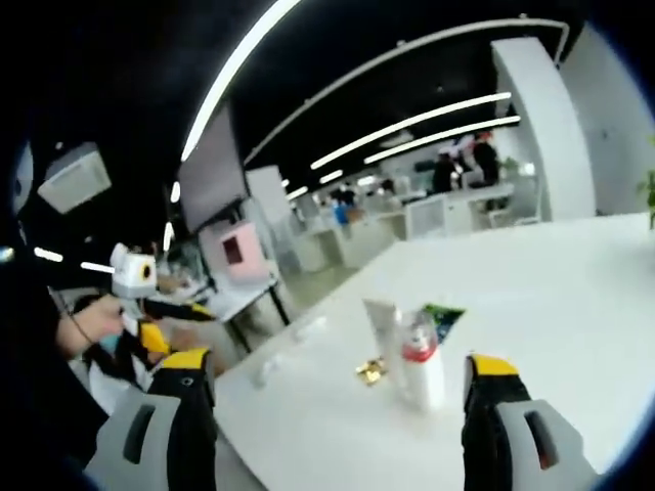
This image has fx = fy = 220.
[INFO] point (433, 403) to point (470, 229) dist (centimeters): 229
[INFO] farthest of point (335, 277) and point (205, 340): point (335, 277)
[INFO] point (404, 116) distance from lens (centimeters): 382
[INFO] measured depth of point (433, 310) (centimeters): 49
[INFO] point (433, 403) observed depth (centimeters): 24
[INFO] point (476, 382) vs point (470, 229) farther: point (470, 229)
